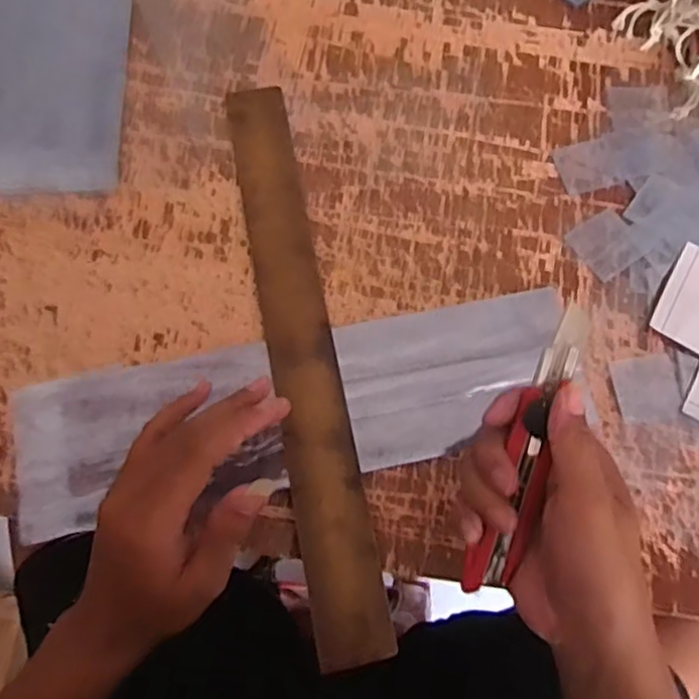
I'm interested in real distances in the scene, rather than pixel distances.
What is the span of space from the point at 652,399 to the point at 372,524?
219mm

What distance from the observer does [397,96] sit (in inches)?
21.73

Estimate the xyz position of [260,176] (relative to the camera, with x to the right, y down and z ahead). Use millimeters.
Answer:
(-71, -137, 520)

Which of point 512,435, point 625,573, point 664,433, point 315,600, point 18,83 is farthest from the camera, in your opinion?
point 18,83

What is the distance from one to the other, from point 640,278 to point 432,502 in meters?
0.233

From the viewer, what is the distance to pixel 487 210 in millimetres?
517

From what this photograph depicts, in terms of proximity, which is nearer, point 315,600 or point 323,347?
point 315,600

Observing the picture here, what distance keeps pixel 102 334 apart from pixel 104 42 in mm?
259

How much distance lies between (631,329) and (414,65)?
28.9cm

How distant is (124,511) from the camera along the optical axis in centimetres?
35.3

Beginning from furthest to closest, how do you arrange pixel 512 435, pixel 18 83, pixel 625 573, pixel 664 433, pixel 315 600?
pixel 18 83
pixel 664 433
pixel 315 600
pixel 512 435
pixel 625 573

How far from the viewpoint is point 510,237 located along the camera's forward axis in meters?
0.509

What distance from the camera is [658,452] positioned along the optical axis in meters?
0.457

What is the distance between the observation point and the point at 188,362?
0.478m

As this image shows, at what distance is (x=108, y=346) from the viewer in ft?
1.572

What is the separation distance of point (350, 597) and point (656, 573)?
203mm

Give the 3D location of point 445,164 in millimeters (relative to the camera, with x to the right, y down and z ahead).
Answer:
(78, -151, 530)

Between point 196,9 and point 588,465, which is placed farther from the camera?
point 196,9

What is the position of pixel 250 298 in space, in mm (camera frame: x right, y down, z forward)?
(-74, -38, 492)

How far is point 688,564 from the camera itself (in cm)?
43.4

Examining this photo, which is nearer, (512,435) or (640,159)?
(512,435)

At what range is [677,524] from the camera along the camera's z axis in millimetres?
444

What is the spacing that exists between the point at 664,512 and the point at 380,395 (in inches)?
8.24
